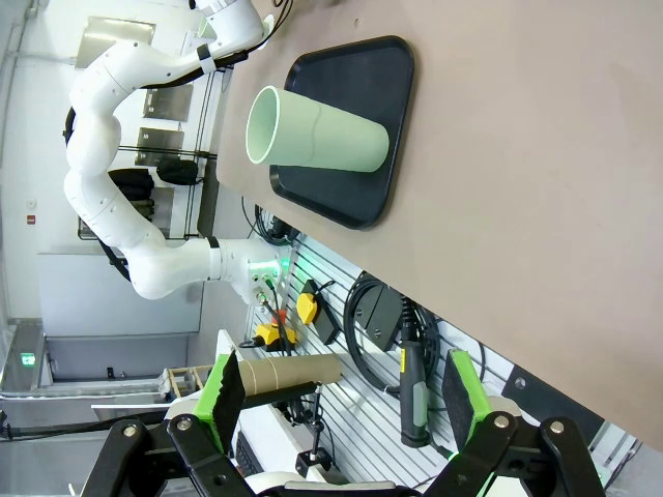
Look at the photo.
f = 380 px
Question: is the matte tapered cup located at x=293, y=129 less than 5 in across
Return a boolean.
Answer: True

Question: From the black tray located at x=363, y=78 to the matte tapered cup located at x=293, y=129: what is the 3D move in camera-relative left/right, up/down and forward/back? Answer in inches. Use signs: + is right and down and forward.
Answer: (-3.3, 5.0, -5.1)

